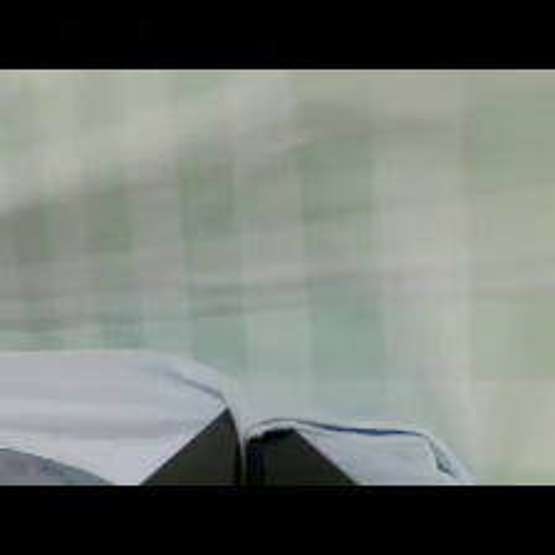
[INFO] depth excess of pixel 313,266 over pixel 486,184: 4.9 cm
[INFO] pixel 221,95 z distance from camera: 31.4 cm
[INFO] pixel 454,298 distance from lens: 25.7 cm
